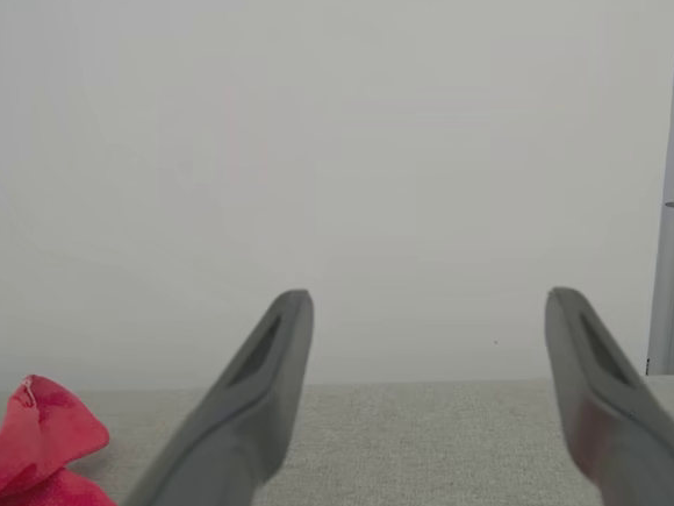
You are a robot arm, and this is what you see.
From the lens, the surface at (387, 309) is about 61.9 centimeters away.
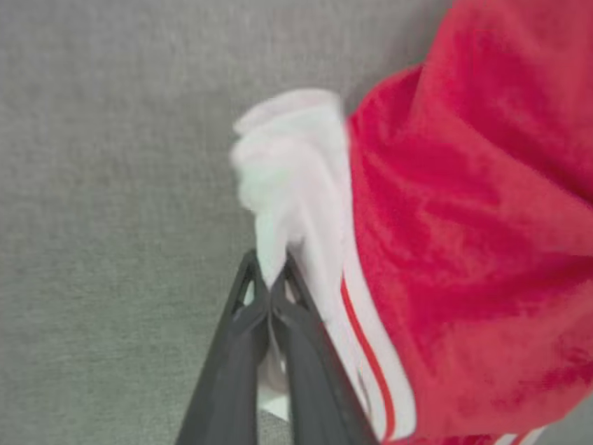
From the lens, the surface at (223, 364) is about 6.5 centimeters away.
